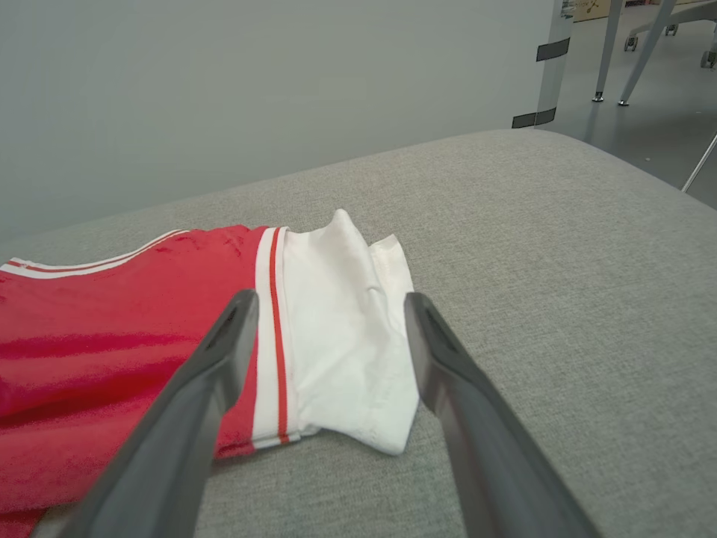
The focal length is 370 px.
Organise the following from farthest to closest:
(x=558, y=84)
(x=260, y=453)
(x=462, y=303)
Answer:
(x=558, y=84)
(x=462, y=303)
(x=260, y=453)

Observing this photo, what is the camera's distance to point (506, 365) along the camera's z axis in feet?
0.575

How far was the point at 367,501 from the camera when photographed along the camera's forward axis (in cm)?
13.7

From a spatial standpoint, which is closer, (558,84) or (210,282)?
(210,282)

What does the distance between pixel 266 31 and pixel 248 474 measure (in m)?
0.501

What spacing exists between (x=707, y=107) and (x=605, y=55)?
0.375 meters

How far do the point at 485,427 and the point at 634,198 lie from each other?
0.283 metres

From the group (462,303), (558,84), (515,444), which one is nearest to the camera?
(515,444)

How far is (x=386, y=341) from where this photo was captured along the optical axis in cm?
18.0

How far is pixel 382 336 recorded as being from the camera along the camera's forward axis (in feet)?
0.599

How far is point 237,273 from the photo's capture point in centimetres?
22.7

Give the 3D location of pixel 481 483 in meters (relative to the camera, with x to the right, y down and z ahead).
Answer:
(0.021, 0.036, 0.064)

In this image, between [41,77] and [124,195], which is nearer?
[41,77]

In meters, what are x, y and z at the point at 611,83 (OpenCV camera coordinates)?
(1.029, -0.758, 1.570)

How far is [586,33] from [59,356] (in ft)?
9.377

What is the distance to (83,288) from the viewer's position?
0.234 meters

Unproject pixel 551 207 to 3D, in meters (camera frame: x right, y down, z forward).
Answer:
(0.136, -0.043, 0.273)

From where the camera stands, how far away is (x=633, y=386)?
16.5 centimetres

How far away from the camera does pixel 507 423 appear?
7.0 centimetres

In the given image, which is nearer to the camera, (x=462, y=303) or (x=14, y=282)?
(x=462, y=303)

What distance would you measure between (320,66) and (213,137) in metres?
0.186

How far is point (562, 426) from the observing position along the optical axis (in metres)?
0.154

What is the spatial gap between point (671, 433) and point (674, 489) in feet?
0.074
